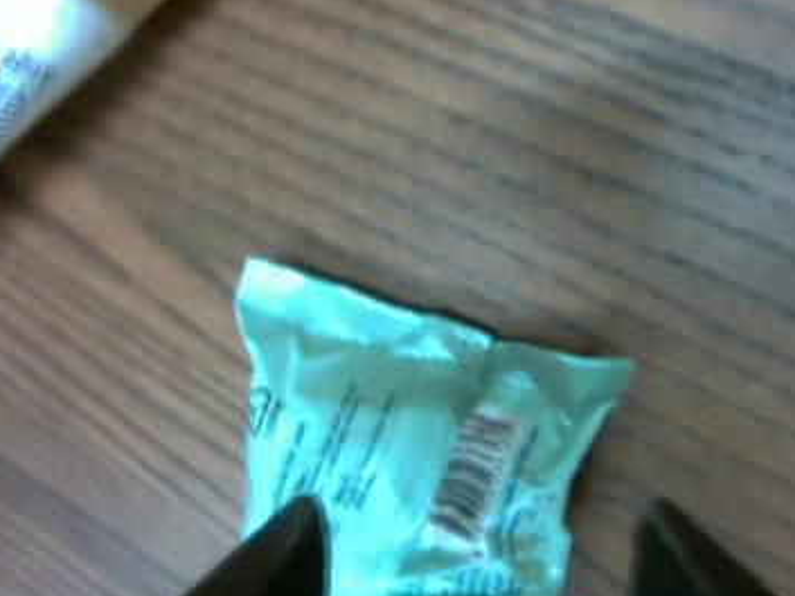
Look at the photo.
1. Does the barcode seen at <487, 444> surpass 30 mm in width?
no
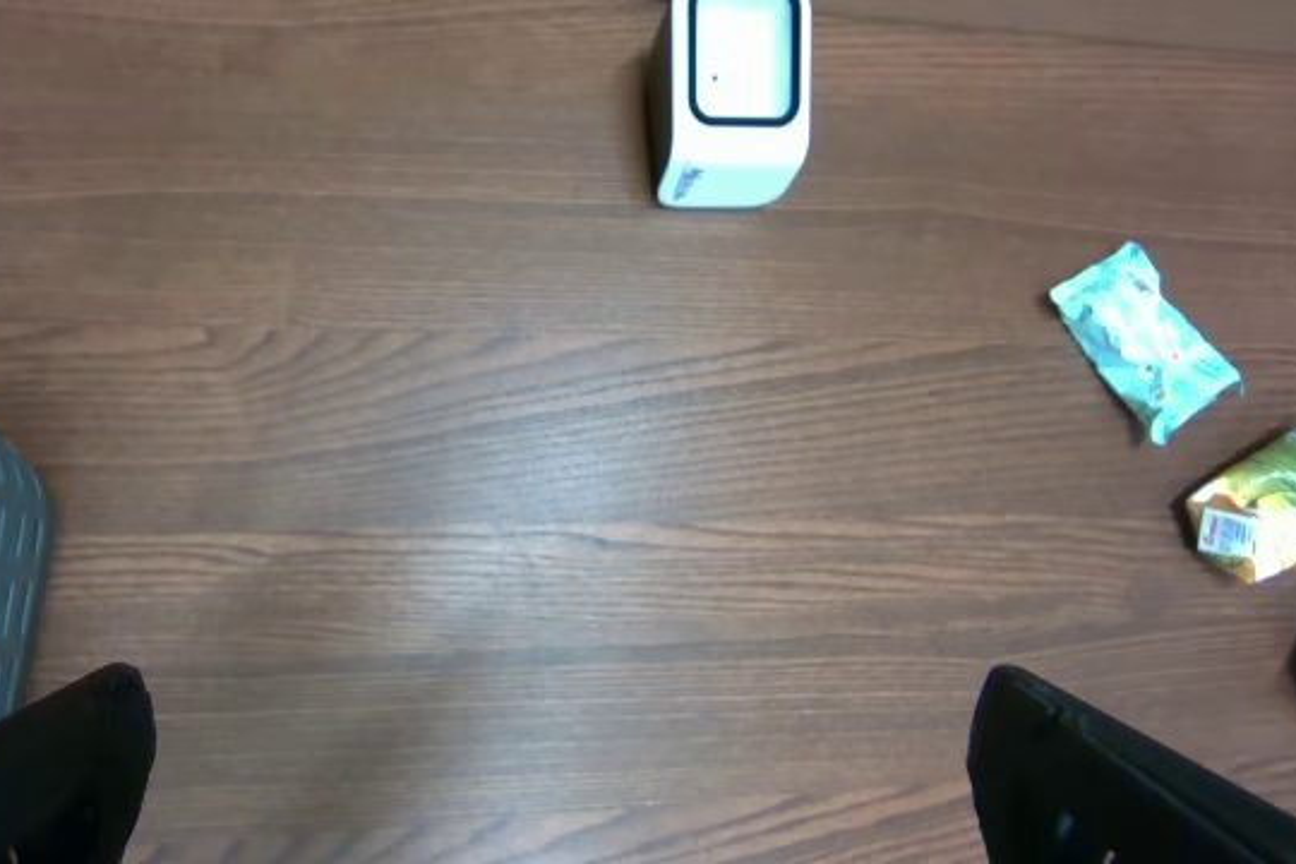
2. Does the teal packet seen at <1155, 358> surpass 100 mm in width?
no
